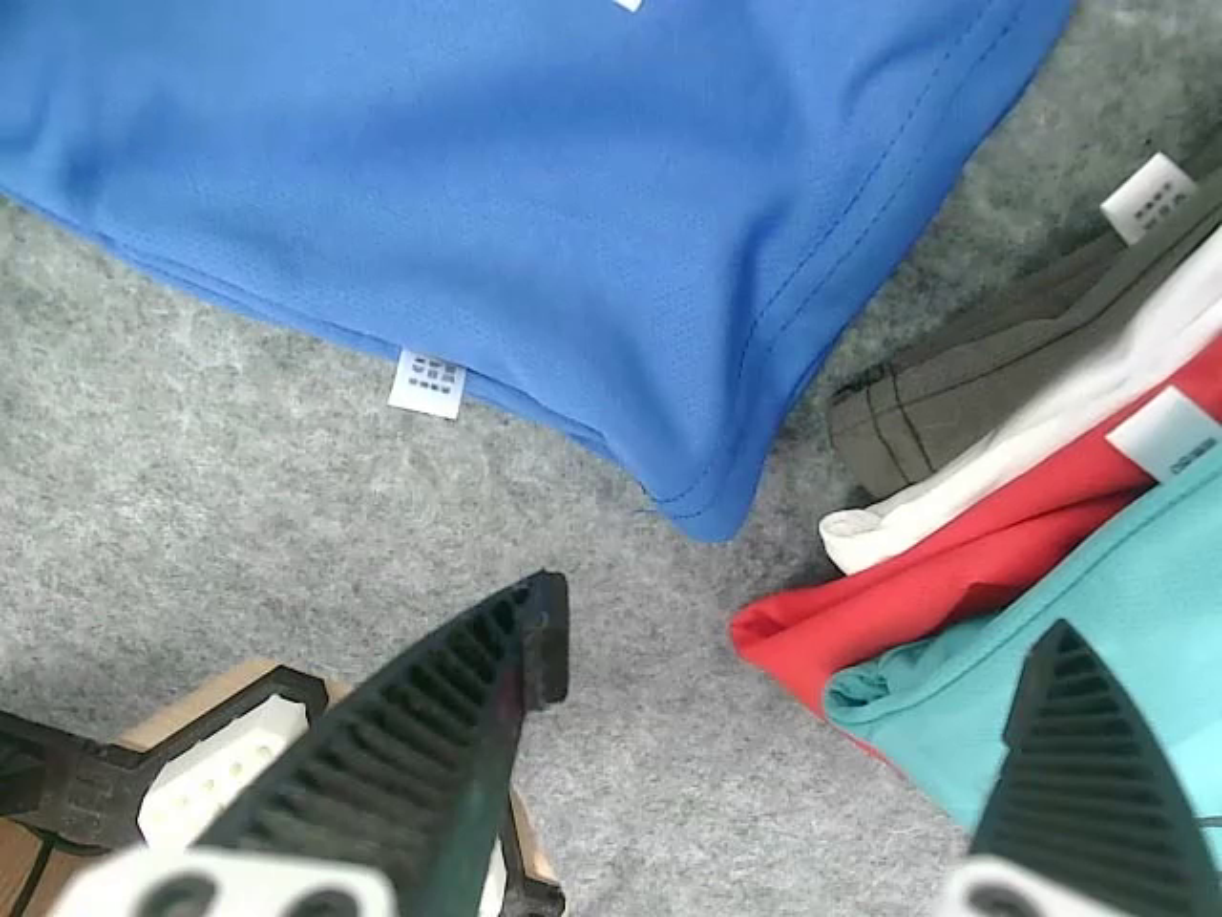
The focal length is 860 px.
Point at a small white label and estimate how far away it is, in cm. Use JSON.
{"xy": [430, 383], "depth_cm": 18.7}
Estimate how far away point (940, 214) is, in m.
0.189
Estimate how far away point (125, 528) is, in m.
0.226
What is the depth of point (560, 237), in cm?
17.7
